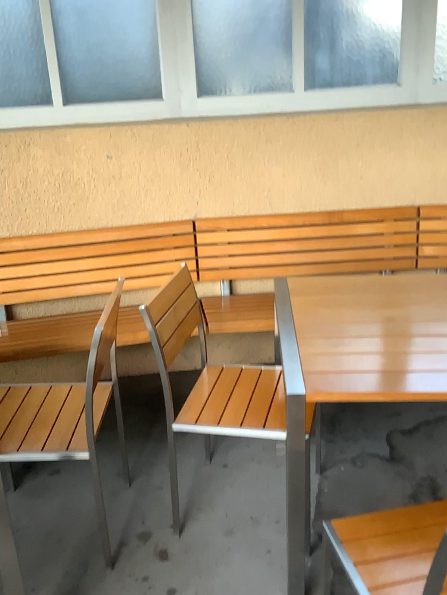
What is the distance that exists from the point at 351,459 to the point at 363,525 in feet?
3.16

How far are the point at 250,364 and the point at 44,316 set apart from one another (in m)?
1.01

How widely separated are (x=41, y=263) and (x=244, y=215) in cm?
99

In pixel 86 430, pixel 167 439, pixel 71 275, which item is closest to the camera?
pixel 86 430

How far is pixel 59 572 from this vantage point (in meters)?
2.03

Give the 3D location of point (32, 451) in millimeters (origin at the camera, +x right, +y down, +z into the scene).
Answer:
(-564, 454, 1864)

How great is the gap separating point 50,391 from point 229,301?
35.7 inches

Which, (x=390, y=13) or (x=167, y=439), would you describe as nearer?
(x=167, y=439)

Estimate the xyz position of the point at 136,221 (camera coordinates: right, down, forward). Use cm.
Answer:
(-41, -36, 301)

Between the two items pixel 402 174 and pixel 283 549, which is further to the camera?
pixel 402 174

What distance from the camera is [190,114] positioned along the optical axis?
9.66 feet

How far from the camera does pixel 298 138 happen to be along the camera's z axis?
2982 mm

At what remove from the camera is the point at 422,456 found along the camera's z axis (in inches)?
99.6

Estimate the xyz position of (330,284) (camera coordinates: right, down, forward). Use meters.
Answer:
(0.40, -0.05, 2.34)

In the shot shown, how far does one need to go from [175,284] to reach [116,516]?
2.85 ft

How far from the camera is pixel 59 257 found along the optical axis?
2924 millimetres

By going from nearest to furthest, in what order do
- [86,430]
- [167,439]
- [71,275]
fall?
[86,430] < [167,439] < [71,275]

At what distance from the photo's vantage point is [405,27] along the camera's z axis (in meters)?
2.94

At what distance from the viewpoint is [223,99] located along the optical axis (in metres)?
3.04

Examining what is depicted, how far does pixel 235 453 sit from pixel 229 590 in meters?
0.73

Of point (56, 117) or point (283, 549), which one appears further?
point (56, 117)

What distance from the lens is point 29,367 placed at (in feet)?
9.22

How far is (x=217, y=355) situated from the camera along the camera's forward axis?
3170mm
